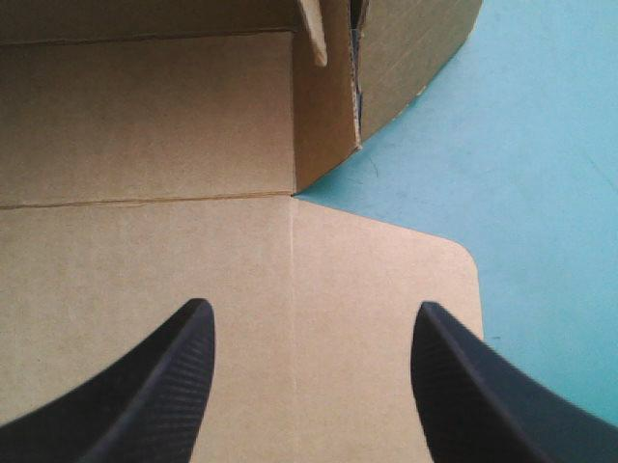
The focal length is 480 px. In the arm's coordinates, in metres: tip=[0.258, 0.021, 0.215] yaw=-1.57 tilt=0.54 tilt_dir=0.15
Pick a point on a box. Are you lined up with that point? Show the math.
Box: at (166, 125)
Spot straight below the gripper: (330, 312)
Gap right in the picture ≈ -0.096 m
Gap up in the picture ≈ 0.104 m
Picture right, in the arm's axes = (cos(yaw), sin(yaw)) = (cos(-1.57), sin(-1.57)) = (0.001, -1.000)
Picture up, in the arm's axes = (-sin(yaw), cos(yaw)) = (1.000, 0.001)
Move = gap right · picture right + gap up · picture up = -0.096 · (0.001, -1.000) + 0.104 · (1.000, 0.001) = (0.104, 0.096) m
Target = tip + move = (0.258, 0.021) + (0.104, 0.096) = (0.362, 0.117) m
Length of the move = √(0.104² + 0.096²) = 0.142 m
Lined up (within 0.02 m)? 0.142 ≥ 0.02, so no
